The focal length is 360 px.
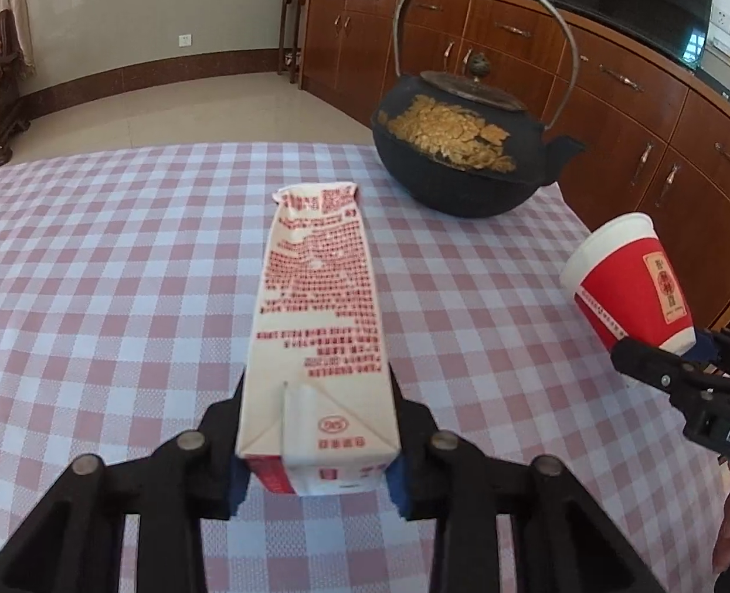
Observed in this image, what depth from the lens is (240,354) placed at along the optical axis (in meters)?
0.166

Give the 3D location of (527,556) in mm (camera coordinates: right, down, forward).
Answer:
(34, 51, 52)

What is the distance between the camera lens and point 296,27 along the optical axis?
1.737 metres

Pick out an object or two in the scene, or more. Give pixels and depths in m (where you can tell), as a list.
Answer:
- cup [630, 287]
- checked tablecloth [62, 292]: 0.162 m
- black iron teapot [466, 153]: 0.230 m

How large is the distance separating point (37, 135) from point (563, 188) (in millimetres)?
2489

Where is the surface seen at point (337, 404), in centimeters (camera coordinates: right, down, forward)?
(-0.6, 2.7, 8.5)

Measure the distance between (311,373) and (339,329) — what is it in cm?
1.7

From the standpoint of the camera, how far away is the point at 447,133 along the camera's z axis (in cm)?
23.0

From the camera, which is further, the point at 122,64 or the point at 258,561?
the point at 122,64

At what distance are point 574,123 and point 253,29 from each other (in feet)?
7.148

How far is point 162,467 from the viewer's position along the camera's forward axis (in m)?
0.060

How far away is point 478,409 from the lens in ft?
0.550

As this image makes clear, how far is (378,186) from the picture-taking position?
11.62 inches

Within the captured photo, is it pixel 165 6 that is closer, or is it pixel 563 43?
pixel 563 43

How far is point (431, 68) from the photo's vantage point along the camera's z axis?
3.763 ft

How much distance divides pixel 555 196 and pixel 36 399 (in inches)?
19.06

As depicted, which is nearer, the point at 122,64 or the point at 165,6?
the point at 165,6

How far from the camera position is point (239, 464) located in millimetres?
74
